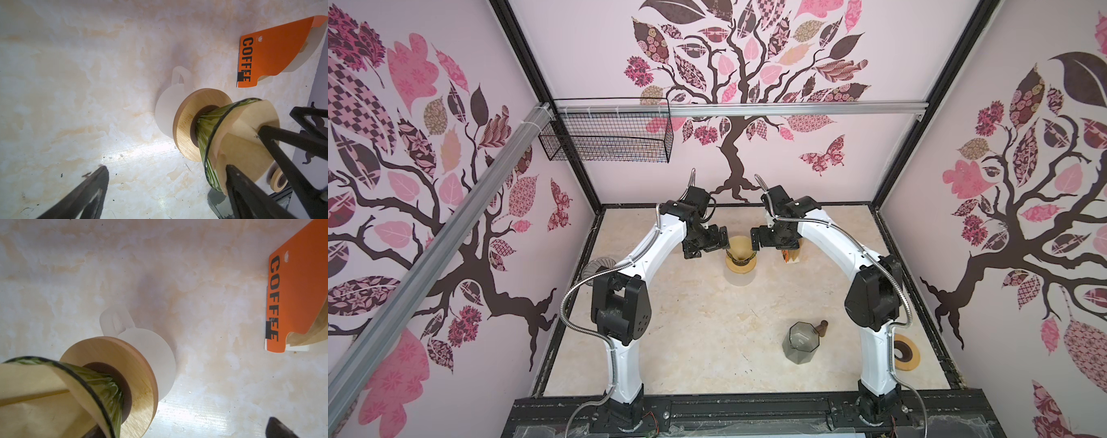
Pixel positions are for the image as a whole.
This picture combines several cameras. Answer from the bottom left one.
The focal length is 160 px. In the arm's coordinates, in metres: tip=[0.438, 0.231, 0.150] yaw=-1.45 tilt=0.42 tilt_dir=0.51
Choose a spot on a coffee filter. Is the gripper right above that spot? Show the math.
Coffee filter: at (15, 423)
Going straight down, the gripper lands at: (201, 366)
Offset right in the image: about -0.109 m
Offset up in the image: about -0.003 m
Image right, in the arm's axes = (cos(yaw), sin(yaw)) = (cos(-1.45), sin(-1.45)) = (0.121, -0.993)
Image up, in the arm's axes = (-sin(yaw), cos(yaw)) = (0.993, 0.121)
Move = offset right * image right + offset up * image up = -0.109 * (0.121, -0.993) + (-0.003) * (0.993, 0.121) = (-0.016, 0.108) m
Goal = tip + move = (0.438, 0.231) + (-0.016, 0.108) = (0.422, 0.339) m
Distance to move = sqrt((-0.016)^2 + 0.108^2) = 0.109 m
Lined up (within 0.02 m)? 0.109 >= 0.02, so no
